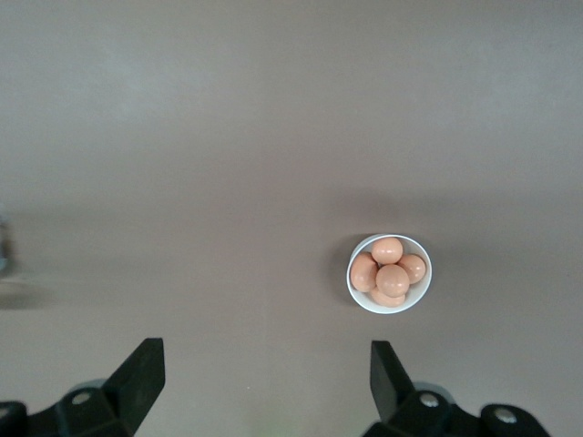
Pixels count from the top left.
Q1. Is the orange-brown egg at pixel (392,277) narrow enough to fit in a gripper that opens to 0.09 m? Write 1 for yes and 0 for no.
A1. 1

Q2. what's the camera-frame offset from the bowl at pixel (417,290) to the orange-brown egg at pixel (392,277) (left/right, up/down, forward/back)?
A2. Left by 0.048 m; up by 0.026 m; back by 0.041 m

